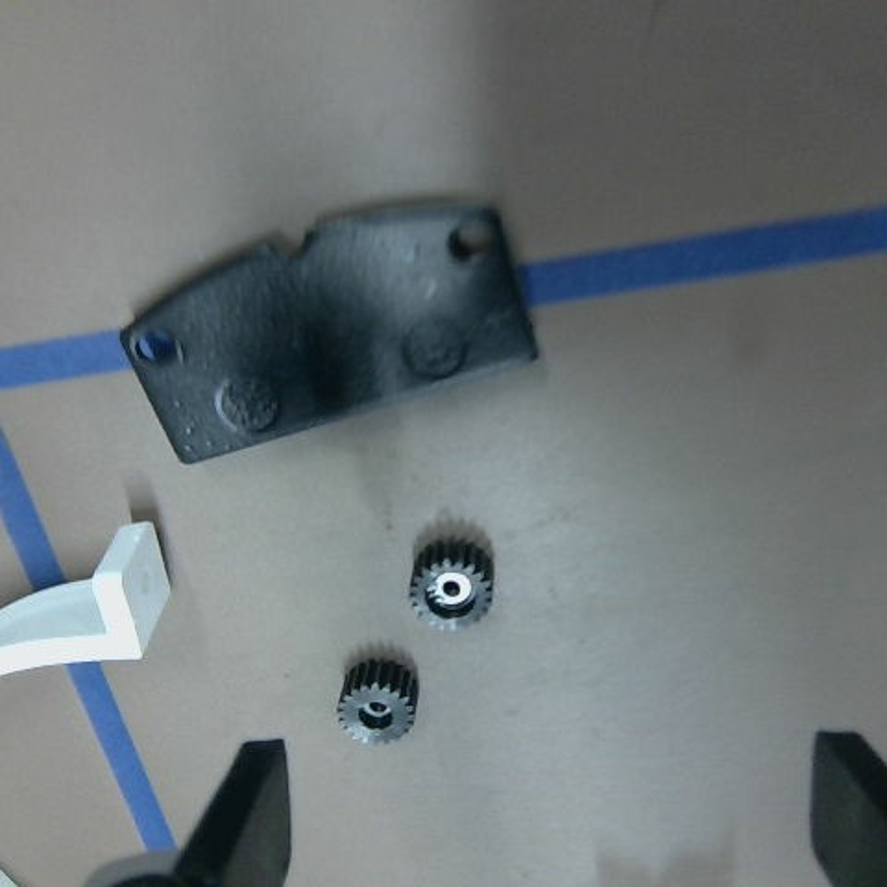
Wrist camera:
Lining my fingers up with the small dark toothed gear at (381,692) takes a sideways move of 39 millimetres left.
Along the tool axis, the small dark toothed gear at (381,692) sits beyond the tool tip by 68 millimetres.
